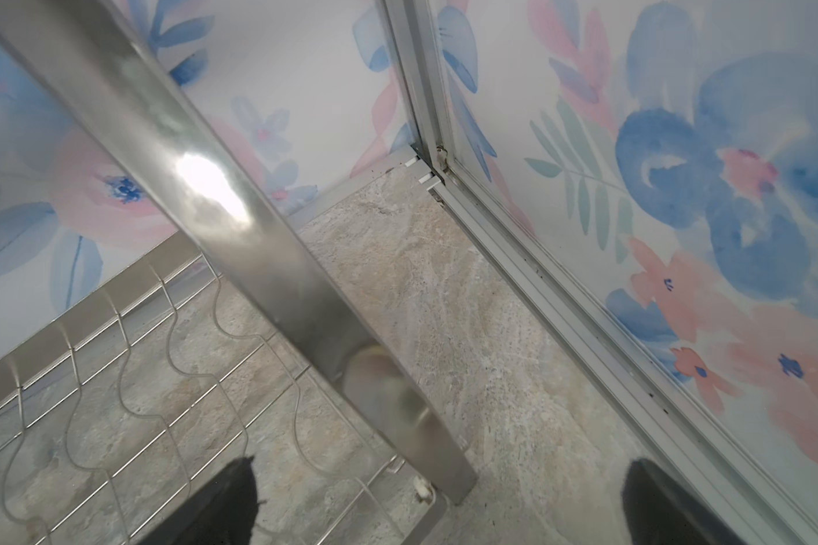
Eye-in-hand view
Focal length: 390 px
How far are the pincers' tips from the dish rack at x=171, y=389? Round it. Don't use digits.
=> thirty centimetres
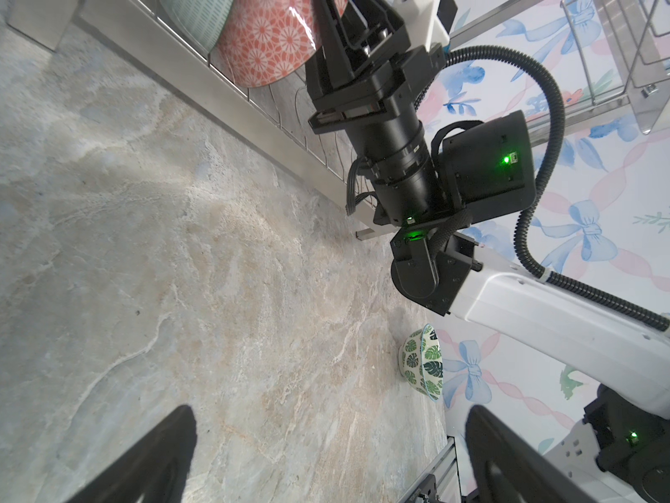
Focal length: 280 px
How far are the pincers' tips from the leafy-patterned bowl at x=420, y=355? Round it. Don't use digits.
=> forty-one centimetres
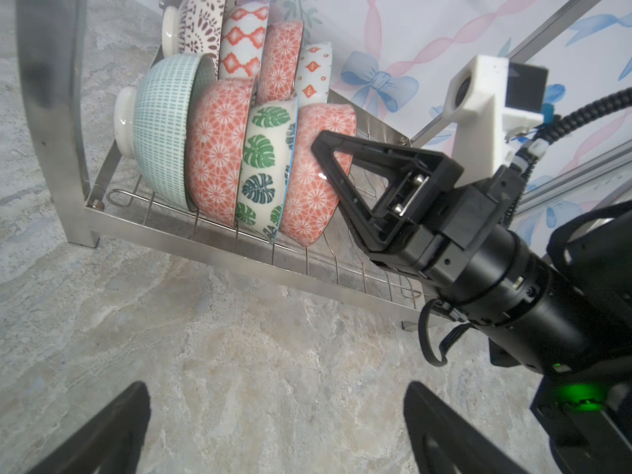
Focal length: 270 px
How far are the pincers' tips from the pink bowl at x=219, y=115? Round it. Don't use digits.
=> sixteen centimetres
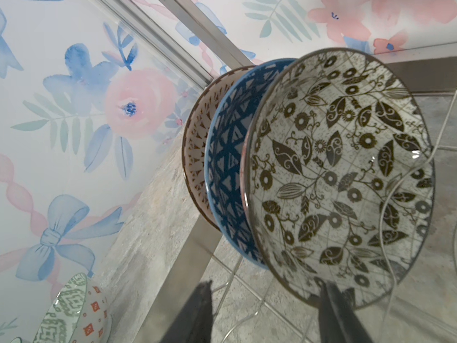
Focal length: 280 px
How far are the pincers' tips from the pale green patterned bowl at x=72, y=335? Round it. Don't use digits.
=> thirty-three centimetres
